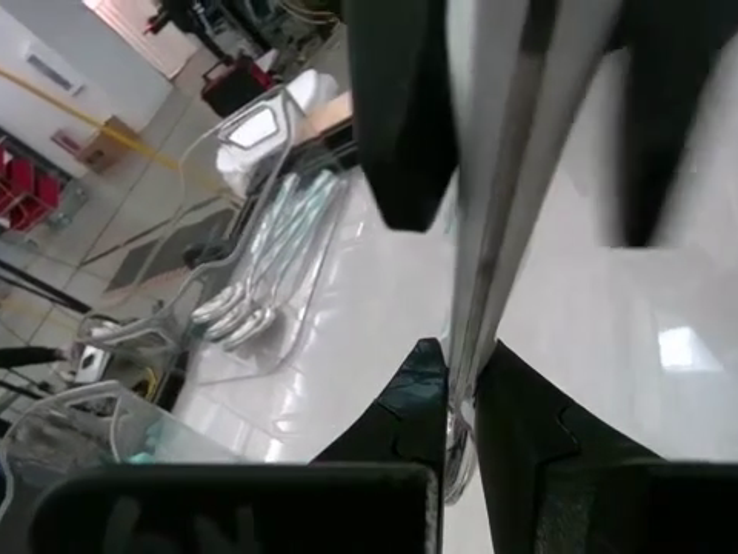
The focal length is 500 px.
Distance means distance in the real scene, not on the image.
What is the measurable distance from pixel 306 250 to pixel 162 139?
13.656 feet

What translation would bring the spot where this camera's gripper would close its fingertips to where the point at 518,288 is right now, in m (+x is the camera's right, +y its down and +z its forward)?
(0.073, -0.013, 0.190)

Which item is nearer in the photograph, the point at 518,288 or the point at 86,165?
the point at 518,288

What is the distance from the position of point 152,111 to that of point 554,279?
4830 mm

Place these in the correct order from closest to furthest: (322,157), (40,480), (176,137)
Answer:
(40,480) < (322,157) < (176,137)

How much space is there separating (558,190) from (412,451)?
0.304 meters

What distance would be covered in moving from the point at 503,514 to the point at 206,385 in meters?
0.435

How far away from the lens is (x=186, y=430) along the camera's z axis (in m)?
0.438

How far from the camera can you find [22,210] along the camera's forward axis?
14.035 feet

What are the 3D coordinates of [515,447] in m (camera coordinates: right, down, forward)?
(0.020, 0.023, 0.066)

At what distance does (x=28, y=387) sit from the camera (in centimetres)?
280.6

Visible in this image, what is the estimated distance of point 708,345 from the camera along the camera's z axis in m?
0.208

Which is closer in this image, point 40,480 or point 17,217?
point 40,480

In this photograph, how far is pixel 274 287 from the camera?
18.49 inches

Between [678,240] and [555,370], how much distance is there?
0.305ft

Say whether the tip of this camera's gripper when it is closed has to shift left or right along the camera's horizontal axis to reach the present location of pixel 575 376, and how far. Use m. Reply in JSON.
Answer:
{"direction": "right", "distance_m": 0.085}

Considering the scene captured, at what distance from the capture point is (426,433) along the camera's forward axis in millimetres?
64

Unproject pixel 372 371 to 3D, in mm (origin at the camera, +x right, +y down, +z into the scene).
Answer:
(3, 64, 339)

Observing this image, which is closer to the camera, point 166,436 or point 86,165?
point 166,436

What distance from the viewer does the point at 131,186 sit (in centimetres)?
426.8

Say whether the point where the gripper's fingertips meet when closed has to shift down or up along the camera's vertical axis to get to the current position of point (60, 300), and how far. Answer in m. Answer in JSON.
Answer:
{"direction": "down", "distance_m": 0.105}

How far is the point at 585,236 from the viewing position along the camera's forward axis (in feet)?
0.945

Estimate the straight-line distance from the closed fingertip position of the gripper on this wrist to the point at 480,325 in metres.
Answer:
0.034

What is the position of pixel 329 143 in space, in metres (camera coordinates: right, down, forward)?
(-0.040, -0.140, 0.530)

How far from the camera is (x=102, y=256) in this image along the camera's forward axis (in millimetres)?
3665

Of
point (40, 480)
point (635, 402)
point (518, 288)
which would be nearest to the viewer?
point (635, 402)

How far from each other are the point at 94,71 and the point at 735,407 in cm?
506.4
